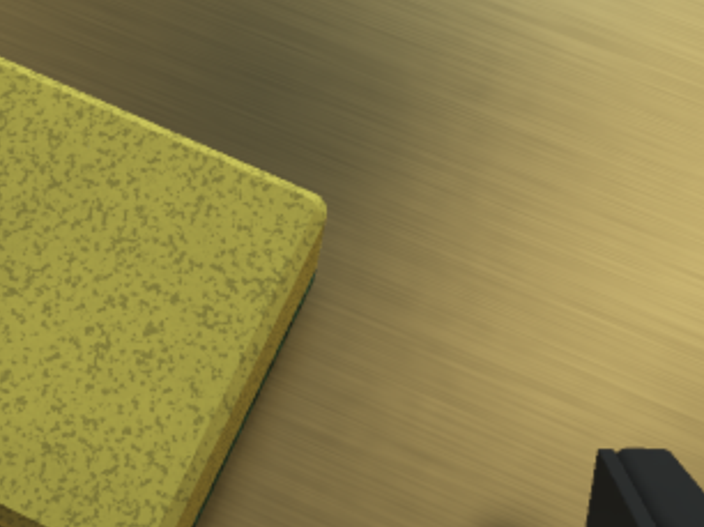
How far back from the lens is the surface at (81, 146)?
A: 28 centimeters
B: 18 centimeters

B

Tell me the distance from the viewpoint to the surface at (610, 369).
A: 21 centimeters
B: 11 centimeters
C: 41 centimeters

A

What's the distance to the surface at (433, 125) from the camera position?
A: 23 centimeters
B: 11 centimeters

A

